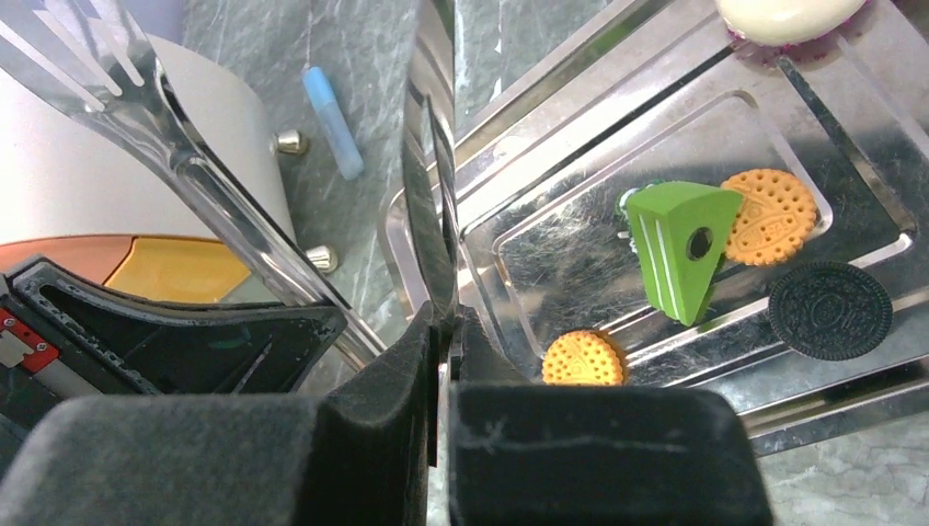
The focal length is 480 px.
Hey, can you tell me if the green treat seen at 681,213 is narrower than 3 centimetres?
A) Yes B) No
B)

Which side of the image should the green treat seen at 681,213 move toward to become horizontally centred?
A) right B) left
B)

